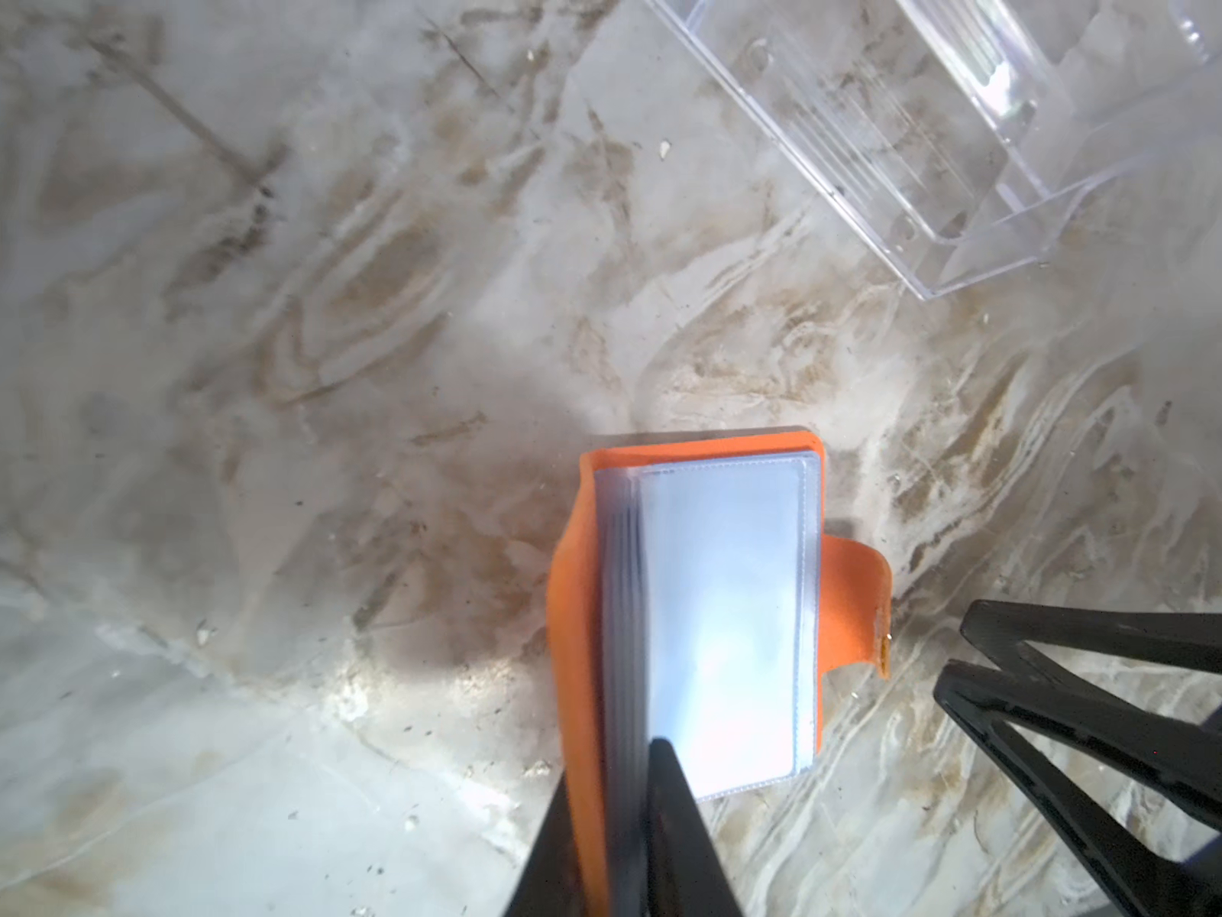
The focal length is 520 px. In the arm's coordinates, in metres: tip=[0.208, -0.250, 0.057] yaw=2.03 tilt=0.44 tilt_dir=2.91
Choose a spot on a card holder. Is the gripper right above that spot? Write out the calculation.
Card holder: at (724, 620)
Spot straight below the gripper: (617, 782)
Gap right in the picture ~ 0.045 m
Gap up in the picture ~ 0.007 m
Picture right, in the arm's axes = (cos(yaw), sin(yaw)) = (cos(2.03), sin(2.03)) = (-0.443, 0.896)
Picture up, in the arm's axes = (-sin(yaw), cos(yaw)) = (-0.896, -0.443)
Move = gap right * picture right + gap up * picture up = 0.045 * (-0.443, 0.896) + 0.007 * (-0.896, -0.443) = (-0.026, 0.037) m
Goal = tip + move = (0.208, -0.250) + (-0.026, 0.037) = (0.182, -0.213) m
Length of the move = sqrt((-0.026)**2 + 0.037**2) = 0.045 m
Lined up (within 0.02 m)? 0.045 >= 0.02, so no
